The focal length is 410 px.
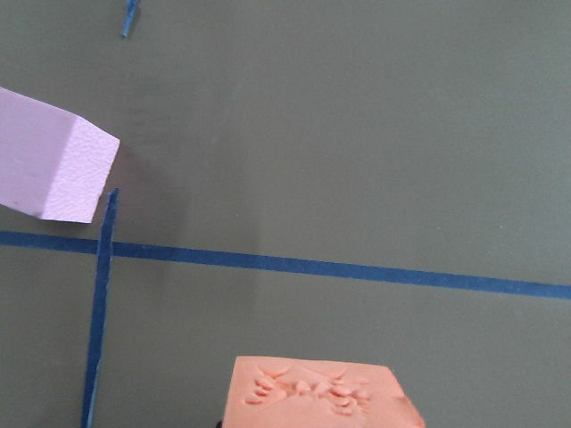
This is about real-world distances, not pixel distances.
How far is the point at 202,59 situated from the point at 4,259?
192 millimetres

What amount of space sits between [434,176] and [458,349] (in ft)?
0.40

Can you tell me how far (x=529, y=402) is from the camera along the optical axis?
28.4 centimetres

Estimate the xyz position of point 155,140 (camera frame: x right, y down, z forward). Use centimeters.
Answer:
(-9.0, -5.2, 28.6)

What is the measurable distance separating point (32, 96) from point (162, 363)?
0.20 meters

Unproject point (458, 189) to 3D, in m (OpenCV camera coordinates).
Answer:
(0.120, -0.018, 0.288)

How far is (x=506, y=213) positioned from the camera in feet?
0.95

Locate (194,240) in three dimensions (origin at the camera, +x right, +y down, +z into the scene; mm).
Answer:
(-63, 17, 283)

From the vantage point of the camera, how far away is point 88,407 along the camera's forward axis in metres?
0.28

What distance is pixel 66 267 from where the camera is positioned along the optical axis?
0.28m

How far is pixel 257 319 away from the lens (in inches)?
11.11

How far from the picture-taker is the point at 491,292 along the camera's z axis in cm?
28.6

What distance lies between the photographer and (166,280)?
0.924ft

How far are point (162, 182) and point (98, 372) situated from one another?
0.444 ft

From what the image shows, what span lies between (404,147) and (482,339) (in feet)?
0.47

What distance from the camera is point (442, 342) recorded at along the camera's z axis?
28.4 cm

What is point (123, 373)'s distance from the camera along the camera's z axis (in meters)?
0.28

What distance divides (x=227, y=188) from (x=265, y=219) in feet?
0.11
